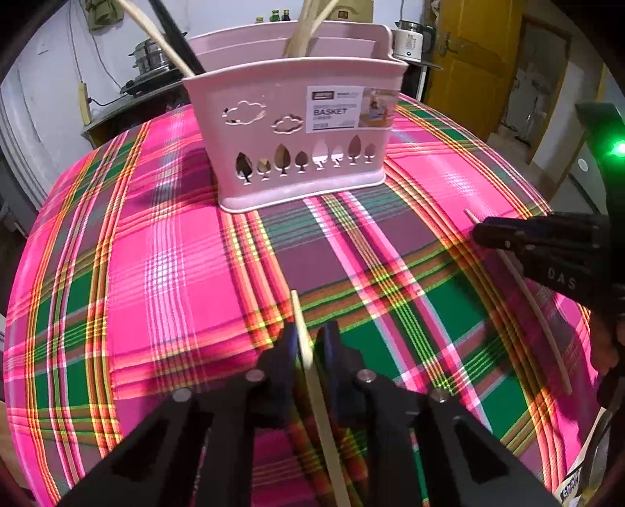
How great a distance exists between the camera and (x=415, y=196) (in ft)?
0.607

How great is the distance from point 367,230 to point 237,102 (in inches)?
4.74

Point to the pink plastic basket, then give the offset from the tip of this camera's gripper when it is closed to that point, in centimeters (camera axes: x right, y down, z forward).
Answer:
[297,152], offset (-0.8, -11.5, 2.3)

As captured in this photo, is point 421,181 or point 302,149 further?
point 421,181

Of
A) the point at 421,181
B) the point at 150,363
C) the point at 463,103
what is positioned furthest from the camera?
the point at 463,103

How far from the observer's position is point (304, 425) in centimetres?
10.1

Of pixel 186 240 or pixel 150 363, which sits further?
pixel 186 240

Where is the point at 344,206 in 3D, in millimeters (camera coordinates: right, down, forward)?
(27, -47, 178)

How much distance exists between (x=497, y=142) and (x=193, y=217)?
328.3 centimetres

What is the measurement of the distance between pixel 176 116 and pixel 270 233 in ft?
1.205

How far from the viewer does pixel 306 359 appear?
11.9 centimetres

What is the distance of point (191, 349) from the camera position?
4.73 inches

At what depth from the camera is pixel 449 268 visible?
147 mm

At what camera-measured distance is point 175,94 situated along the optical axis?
30.23 inches

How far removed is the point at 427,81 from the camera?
3.065 ft

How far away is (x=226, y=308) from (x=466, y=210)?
0.685ft

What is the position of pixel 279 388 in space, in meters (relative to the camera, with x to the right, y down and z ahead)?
(-0.010, 0.041, 0.074)

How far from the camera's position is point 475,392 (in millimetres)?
102

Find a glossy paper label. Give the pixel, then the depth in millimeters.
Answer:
[352,111], 134 millimeters
